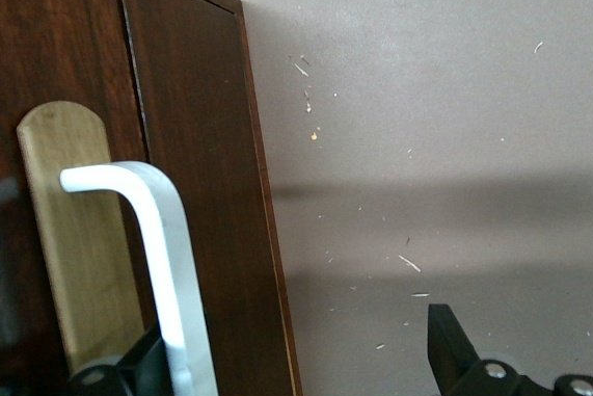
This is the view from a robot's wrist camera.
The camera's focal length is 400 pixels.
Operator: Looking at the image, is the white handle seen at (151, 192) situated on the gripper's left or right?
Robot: Left.
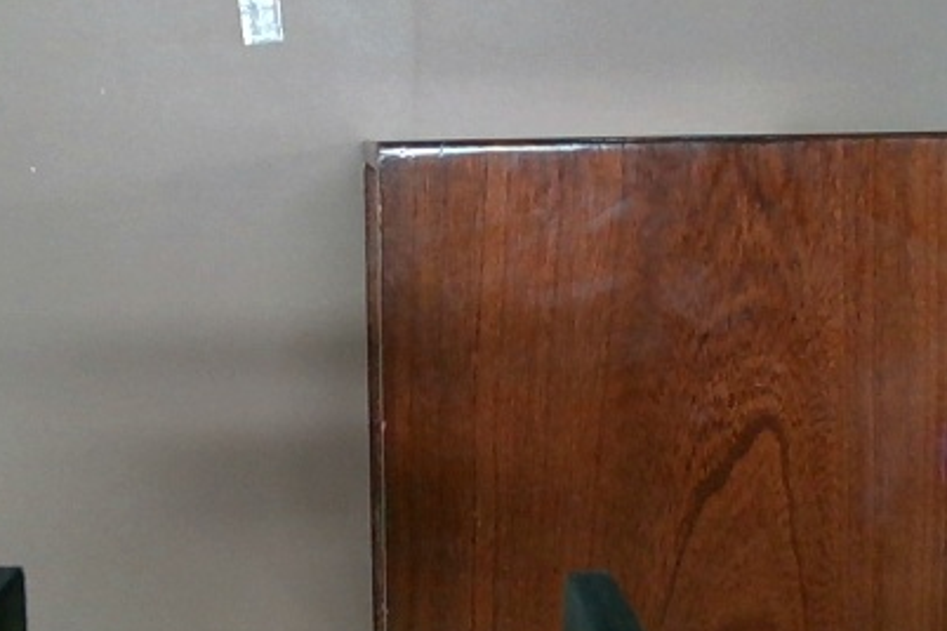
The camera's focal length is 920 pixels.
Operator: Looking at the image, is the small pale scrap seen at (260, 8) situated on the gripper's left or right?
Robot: Left.
